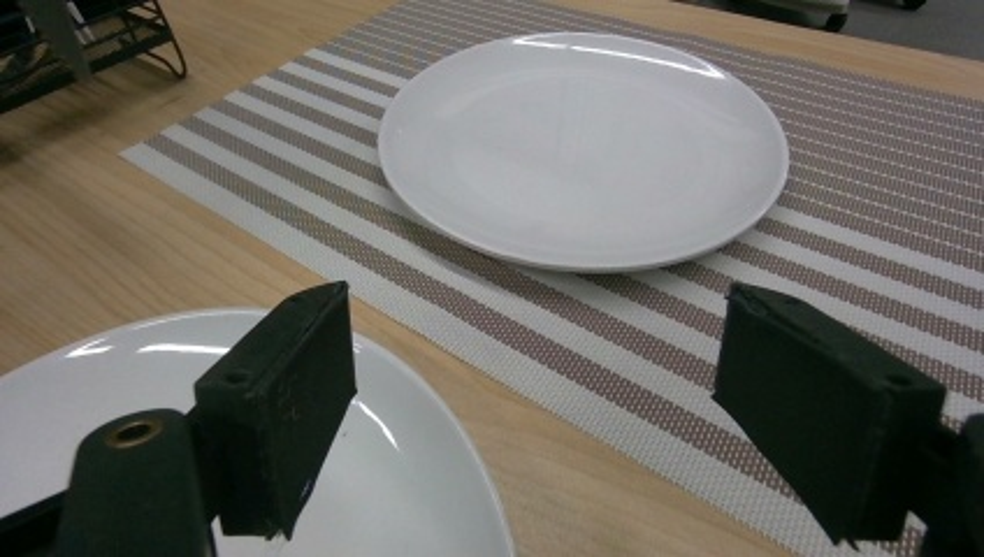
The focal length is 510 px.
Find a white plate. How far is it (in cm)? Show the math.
Pixel: (583, 152)
Endpoints: (379, 152), (785, 152)
Span in the image = 785 - 379 = 406 px
Real span ≈ 19.4 cm
Depth = focal length * real span / span in the image = 510 * 19.4 / 406 = 24.4 cm
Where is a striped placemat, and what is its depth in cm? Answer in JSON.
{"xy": [599, 342], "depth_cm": 19.3}
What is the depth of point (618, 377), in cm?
18.3
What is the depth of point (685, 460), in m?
0.163
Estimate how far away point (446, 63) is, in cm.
30.3
